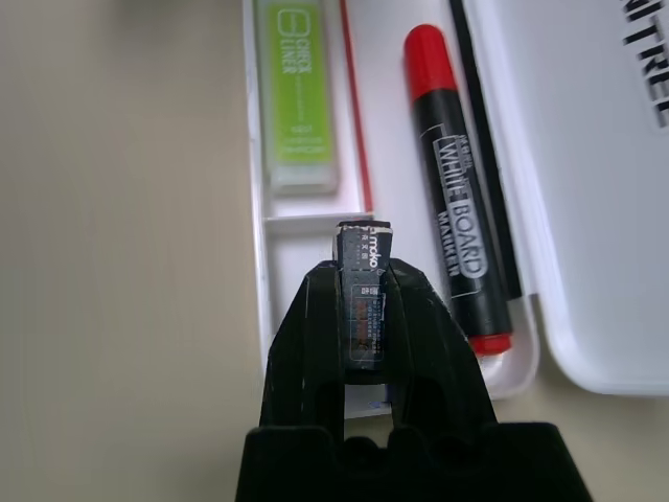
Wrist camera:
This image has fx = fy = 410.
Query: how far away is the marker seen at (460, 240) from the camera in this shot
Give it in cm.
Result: 13.6 cm
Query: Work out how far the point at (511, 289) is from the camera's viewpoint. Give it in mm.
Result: 136 mm
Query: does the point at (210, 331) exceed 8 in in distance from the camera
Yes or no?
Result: no
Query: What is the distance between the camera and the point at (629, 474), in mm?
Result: 141 mm
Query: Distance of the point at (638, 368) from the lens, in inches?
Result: 4.1 in
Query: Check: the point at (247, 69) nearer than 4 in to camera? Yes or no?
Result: no
